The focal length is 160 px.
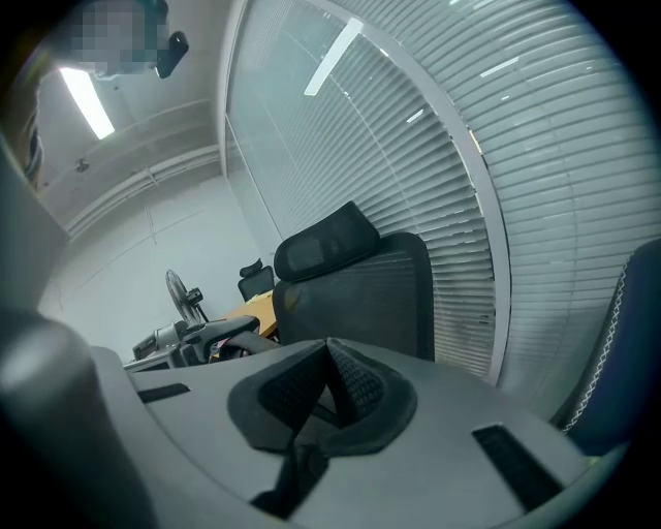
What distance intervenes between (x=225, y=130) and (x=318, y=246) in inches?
66.22

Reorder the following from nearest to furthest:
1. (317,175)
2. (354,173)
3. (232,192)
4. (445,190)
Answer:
(445,190), (354,173), (317,175), (232,192)

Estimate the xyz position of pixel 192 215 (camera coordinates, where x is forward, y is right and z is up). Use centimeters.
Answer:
(177.7, -198.9, 66.5)

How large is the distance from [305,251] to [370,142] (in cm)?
37.2

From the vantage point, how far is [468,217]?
0.835ft

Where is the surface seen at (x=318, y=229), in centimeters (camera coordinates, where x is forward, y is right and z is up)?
(50.0, -3.8, 10.2)

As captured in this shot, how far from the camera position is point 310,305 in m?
0.484

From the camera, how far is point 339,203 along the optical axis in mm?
528

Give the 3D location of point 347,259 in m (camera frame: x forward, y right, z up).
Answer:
(0.431, 0.048, 0.004)

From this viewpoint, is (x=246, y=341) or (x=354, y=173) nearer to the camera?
(x=246, y=341)

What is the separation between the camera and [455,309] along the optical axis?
1.172 feet

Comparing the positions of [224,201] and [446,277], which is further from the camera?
[224,201]

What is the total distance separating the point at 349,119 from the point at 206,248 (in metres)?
2.345

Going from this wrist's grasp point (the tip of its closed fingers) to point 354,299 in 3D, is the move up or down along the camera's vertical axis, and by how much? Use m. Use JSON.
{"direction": "down", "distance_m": 0.048}

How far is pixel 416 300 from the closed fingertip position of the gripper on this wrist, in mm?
292

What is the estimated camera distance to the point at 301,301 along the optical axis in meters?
0.510

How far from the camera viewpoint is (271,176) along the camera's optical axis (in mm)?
818

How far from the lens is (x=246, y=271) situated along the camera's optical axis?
5.873 feet

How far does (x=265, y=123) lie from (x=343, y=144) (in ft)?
1.827

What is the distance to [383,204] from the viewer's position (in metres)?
0.402

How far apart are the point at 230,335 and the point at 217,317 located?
2.314 m

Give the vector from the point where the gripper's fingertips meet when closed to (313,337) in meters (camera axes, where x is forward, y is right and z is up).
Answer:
(0.346, -0.045, -0.182)

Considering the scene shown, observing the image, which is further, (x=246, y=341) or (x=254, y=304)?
(x=254, y=304)

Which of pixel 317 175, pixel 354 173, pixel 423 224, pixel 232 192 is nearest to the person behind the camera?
pixel 423 224

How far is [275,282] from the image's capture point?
1.737 metres

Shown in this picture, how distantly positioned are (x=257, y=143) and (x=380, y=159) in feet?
2.741

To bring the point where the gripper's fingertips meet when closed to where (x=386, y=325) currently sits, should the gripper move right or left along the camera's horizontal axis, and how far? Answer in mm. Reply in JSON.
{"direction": "right", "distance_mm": 142}
